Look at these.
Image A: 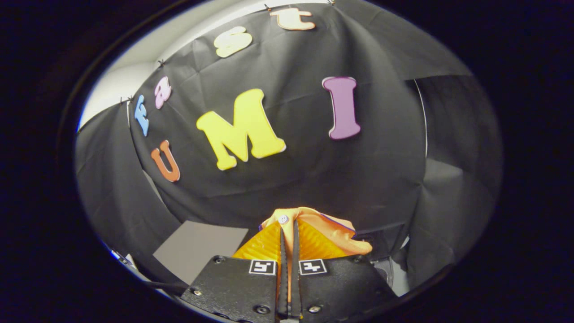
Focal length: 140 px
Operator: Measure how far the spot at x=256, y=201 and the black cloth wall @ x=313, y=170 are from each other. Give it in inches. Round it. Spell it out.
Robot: Fourteen inches.
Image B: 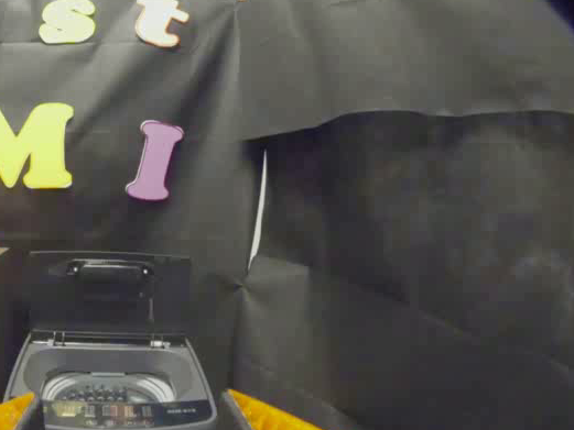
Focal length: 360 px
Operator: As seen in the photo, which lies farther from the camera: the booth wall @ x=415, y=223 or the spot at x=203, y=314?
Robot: The spot at x=203, y=314.
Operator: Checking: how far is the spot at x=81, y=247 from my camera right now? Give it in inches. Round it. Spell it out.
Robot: Forty inches.
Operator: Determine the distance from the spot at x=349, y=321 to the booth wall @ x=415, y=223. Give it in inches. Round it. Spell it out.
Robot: Thirteen inches.
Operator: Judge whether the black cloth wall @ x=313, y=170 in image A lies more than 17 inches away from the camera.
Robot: Yes.
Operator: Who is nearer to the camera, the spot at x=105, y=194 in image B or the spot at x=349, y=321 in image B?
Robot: The spot at x=349, y=321 in image B.
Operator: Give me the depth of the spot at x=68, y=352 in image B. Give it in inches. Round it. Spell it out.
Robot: Twenty-five inches.
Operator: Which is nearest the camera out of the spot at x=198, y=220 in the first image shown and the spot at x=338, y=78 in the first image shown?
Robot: The spot at x=338, y=78 in the first image shown.
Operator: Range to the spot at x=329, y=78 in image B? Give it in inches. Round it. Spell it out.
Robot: Thirty-one inches.
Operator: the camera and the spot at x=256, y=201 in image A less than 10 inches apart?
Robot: No.
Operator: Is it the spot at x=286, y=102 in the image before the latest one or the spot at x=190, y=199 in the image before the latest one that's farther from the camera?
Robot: The spot at x=190, y=199 in the image before the latest one.
